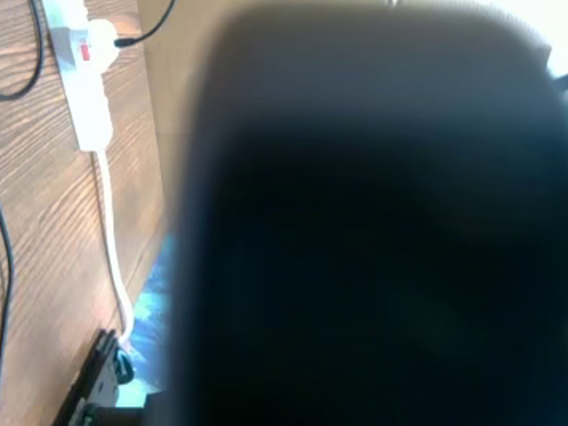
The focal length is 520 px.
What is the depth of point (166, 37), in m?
0.906
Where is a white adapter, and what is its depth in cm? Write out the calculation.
Pixel: (83, 37)
Edge pixels: (57, 63), (116, 49)
Size in the image = √((116 - 57)² + (63 - 49)²) = 61 px
Physical size ≈ 6.6 cm
Distance from the camera = focal length · physical size / size in the image = 520 · 6.6 / 61 = 56.3 cm
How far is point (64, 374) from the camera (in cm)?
56.6
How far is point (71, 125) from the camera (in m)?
0.603
